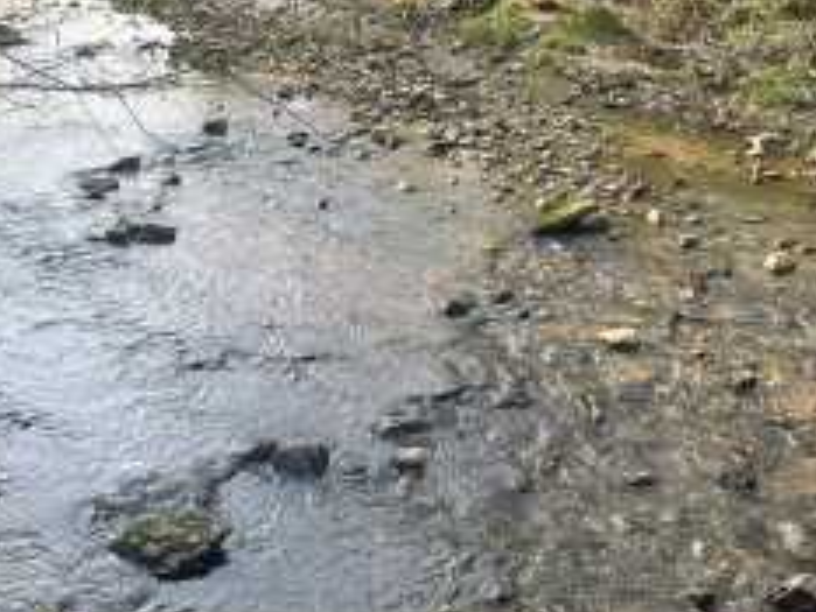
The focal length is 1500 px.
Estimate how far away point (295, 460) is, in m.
7.07
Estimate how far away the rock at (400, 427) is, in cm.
743.0
